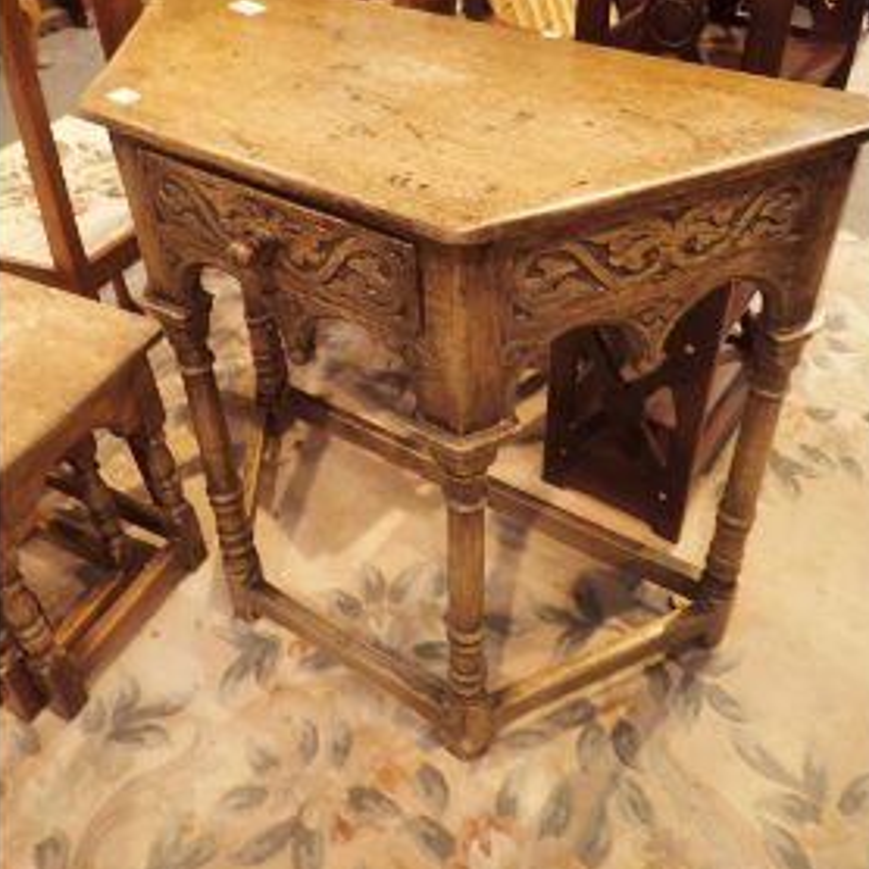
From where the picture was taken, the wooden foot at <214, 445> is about 53 in away.
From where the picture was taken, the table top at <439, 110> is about 40 in away.
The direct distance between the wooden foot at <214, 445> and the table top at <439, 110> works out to 23 in.
